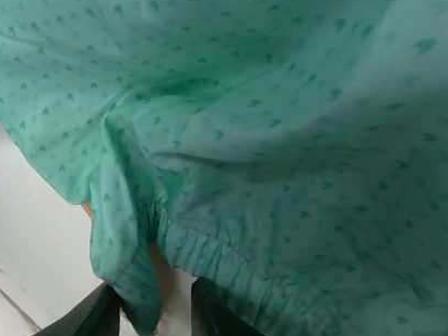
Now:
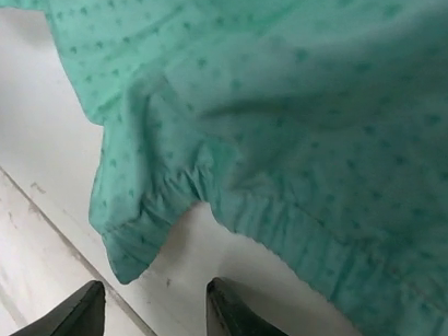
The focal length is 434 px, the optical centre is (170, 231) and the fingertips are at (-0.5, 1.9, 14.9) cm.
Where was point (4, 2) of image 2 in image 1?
out of view
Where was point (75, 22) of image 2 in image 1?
[39, 124]
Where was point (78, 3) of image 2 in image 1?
[38, 108]
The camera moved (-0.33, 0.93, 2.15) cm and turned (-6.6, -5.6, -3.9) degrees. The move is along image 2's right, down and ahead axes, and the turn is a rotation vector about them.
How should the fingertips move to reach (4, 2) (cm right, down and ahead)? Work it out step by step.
Same point in image 1: out of view, so can't triangulate
Depth by eye ≈ 14.8 cm
Right of the camera = (x - centre x) · depth / focal length = (4 - 170) · 14.8 / 434 = -5.7 cm
Down from the camera = (y - centre y) · depth / focal length = (2 - 231) · 14.8 / 434 = -7.8 cm
Offset = (right, down, depth) - fingertips = (-5.7, -7.8, 14.8) - (-0.5, 1.9, 14.9) = (-5.2, -9.7, -0.1) cm
Would the fingertips close on that exact spot? no
